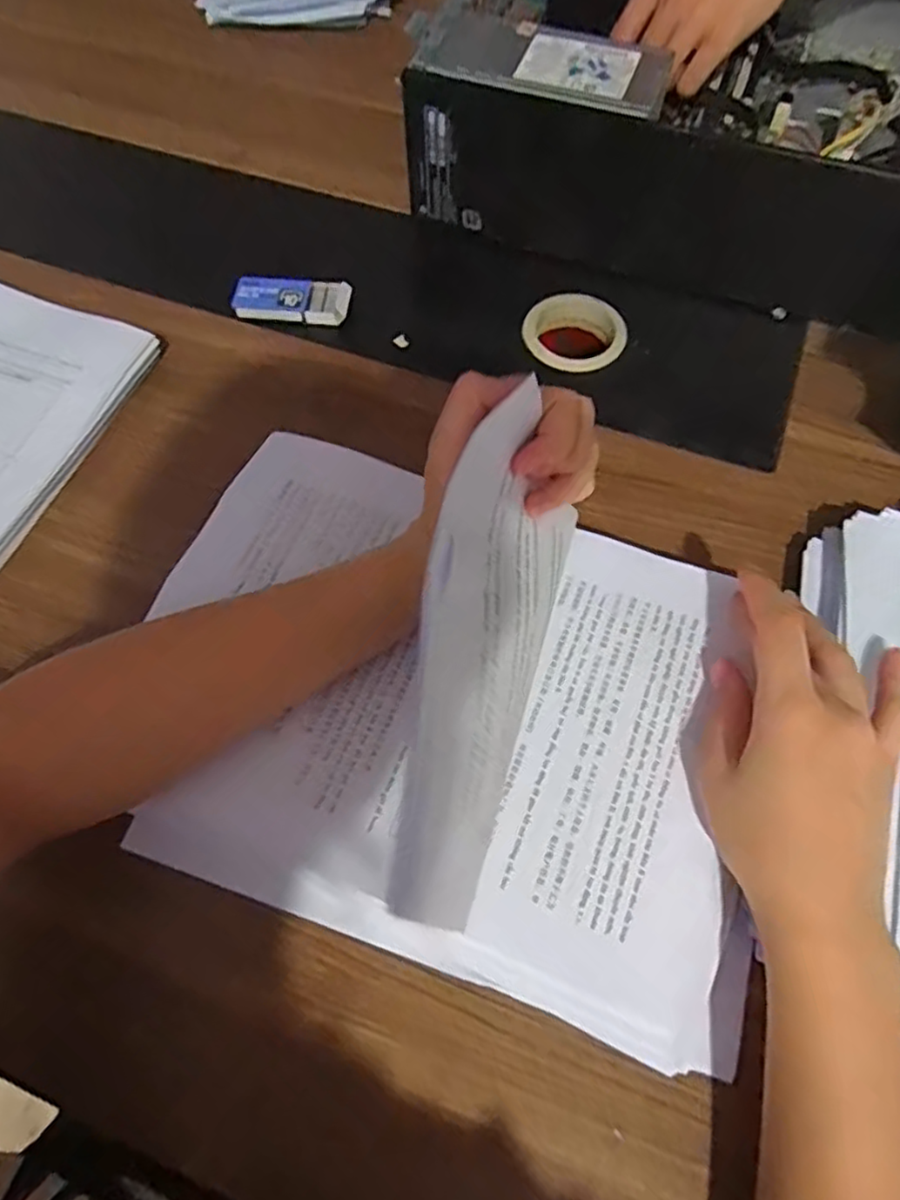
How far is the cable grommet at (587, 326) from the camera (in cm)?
45.8
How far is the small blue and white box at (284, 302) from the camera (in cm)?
46.1
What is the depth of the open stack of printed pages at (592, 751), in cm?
28.5
